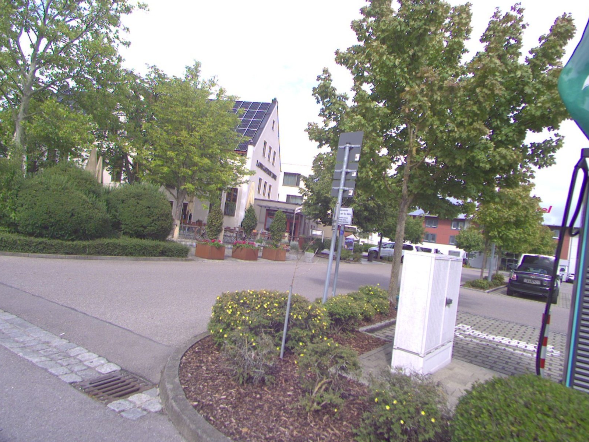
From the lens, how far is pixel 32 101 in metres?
15.9

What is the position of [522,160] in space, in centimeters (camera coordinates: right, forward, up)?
(402, 653, 103)

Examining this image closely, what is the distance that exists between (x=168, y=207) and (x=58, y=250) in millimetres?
3612

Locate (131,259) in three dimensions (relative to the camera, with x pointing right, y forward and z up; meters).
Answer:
(-4.81, 10.56, -1.10)

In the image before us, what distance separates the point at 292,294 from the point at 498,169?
16.9 feet

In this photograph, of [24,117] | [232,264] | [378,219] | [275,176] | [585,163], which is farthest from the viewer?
[275,176]

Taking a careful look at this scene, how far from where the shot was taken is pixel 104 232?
10226 mm

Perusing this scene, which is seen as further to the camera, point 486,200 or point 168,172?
point 168,172

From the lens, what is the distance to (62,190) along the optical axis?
9305mm

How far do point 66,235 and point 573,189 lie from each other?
1051 centimetres

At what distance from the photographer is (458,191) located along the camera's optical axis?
26.4 ft

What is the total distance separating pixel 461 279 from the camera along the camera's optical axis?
4.49 meters

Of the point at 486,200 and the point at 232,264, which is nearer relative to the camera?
the point at 486,200

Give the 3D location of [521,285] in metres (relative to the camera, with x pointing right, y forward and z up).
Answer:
(9.13, 14.75, -2.51)

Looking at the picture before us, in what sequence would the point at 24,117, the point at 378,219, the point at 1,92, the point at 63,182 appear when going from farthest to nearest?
the point at 378,219
the point at 24,117
the point at 1,92
the point at 63,182

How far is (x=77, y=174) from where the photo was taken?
1028cm

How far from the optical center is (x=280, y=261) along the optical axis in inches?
661

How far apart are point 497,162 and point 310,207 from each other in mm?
17372

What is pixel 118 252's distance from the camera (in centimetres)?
1032

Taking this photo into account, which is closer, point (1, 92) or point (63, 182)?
point (63, 182)

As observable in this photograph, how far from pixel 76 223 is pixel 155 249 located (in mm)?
2476

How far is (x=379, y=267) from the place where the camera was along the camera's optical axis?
2130 cm

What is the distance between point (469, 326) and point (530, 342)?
1.04m
